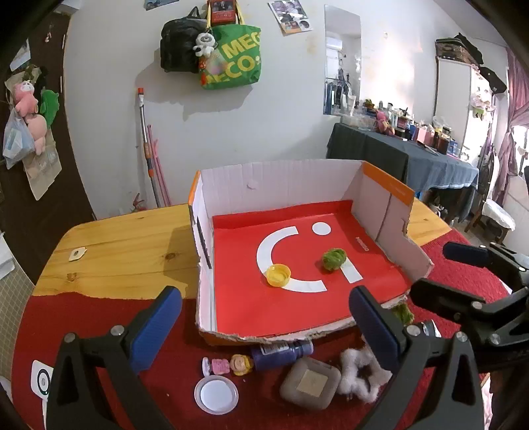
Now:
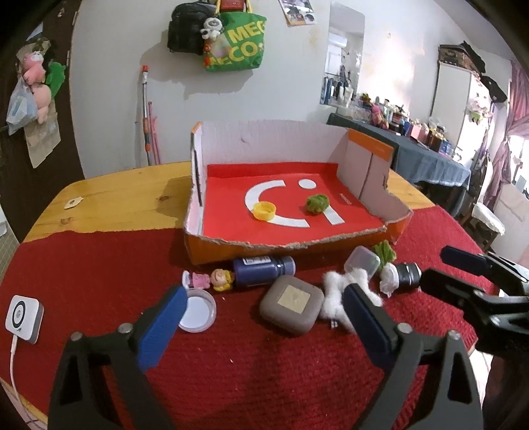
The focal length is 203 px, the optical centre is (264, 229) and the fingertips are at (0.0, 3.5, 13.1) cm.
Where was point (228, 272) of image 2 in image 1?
[247, 357]
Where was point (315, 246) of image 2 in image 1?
[333, 332]
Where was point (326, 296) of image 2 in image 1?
[343, 375]
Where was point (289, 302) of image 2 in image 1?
[308, 387]
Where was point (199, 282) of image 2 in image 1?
[218, 368]
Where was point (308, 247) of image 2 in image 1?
[327, 335]
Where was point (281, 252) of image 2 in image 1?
[299, 341]
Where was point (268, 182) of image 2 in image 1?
[280, 231]
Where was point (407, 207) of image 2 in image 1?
[428, 259]
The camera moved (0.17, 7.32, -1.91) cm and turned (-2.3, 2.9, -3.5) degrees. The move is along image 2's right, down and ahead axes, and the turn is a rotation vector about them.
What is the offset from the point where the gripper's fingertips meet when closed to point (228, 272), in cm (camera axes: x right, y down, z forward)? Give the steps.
Match in image 1: (247, 357)
Lens distortion: too large to triangulate
Depth by eye: about 18.3 cm
Right of the camera: about -3.4 cm
Down from the camera: about 3.9 cm
From the fingertips = (right, down, depth) - fingertips = (-3.4, 3.9, 18.3) - (0.0, 3.5, 13.1) = (-3.4, 0.4, 5.2) cm
Between the fingers? no
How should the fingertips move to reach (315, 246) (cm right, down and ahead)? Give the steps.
Match in image 1: (333, 332)
Lens distortion: too large to triangulate
Depth by eye: about 18.8 cm
Right of the camera = (x - centre x) * depth / focal length = (315 - 264) * 18.8 / 203 = 4.7 cm
Down from the camera = (y - centre y) * depth / focal length = (246 - 229) * 18.8 / 203 = 1.6 cm
From the fingertips = (right, down, depth) - fingertips = (4.7, 1.6, 18.8) - (0.0, 3.5, 13.1) = (4.7, -1.9, 5.7) cm
Between the fingers? no
